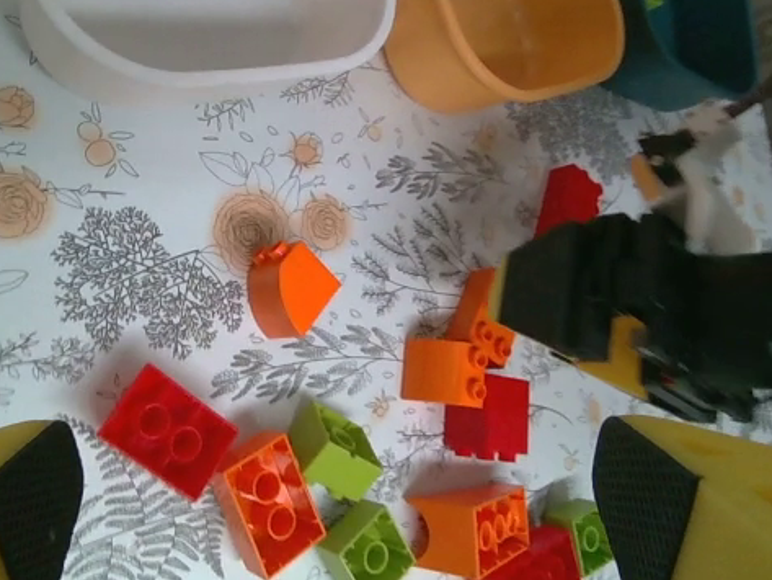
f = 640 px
Prompt: Find: distance between gripper tips and the red brick at [167, 430].
Response: 16.8 cm.

Prompt: How far across, left or right, is the orange brick at [270, 504] from the jaws?
Response: Left by 2.5 cm.

Prompt: Estimate the vertical offset, in the end effector's frame, from the end-effector axis to the orange brick at [270, 504].
Response: Down by 15.0 cm.

